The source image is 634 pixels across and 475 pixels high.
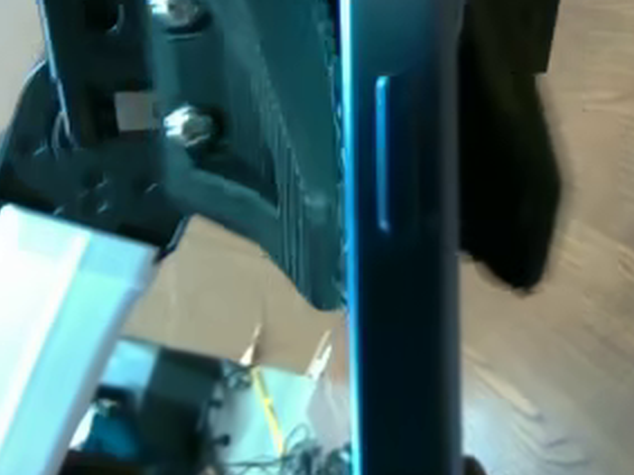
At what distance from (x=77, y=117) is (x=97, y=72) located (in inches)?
0.41

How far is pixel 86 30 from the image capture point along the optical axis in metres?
0.147

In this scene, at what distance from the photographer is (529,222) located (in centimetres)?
8.4

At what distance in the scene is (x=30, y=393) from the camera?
278 mm

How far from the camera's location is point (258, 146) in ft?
0.402

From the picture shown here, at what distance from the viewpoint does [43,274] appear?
250 mm

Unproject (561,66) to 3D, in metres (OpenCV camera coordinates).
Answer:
(0.253, -0.178, 0.719)

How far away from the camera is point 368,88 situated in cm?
6.2

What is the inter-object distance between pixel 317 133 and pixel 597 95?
25.28 inches

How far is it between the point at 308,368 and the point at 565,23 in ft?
2.028

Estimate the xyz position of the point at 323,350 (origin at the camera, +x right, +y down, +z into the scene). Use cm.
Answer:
(1.5, 16.5, 108.1)

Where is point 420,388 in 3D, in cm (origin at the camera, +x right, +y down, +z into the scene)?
(0.9, 1.3, 6.0)

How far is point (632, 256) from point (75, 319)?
0.445 m

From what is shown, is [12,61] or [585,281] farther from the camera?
[12,61]

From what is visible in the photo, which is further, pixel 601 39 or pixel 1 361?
pixel 601 39

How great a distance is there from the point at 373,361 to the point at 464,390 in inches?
27.27

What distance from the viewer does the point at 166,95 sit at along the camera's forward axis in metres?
0.131

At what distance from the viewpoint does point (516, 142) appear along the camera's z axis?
0.280 feet

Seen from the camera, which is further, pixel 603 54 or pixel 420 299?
pixel 603 54

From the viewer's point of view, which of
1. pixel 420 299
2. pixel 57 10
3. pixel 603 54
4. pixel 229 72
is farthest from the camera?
pixel 603 54

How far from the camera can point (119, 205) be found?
0.234m

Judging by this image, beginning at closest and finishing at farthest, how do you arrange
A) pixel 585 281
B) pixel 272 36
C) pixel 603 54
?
pixel 272 36 → pixel 585 281 → pixel 603 54

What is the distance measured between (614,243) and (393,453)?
1.872 feet
